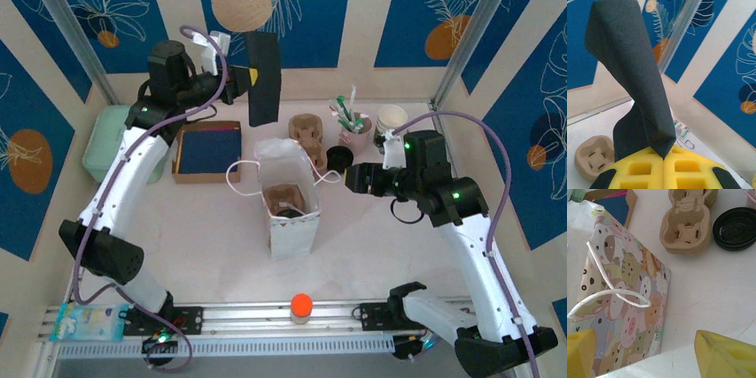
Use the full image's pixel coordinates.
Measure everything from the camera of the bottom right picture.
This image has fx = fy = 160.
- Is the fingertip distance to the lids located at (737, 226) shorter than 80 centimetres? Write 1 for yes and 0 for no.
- 1
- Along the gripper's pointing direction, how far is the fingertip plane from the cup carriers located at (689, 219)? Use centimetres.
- 32.5 centimetres in the pointing direction.
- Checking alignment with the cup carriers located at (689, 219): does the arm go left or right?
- I'm going with right.
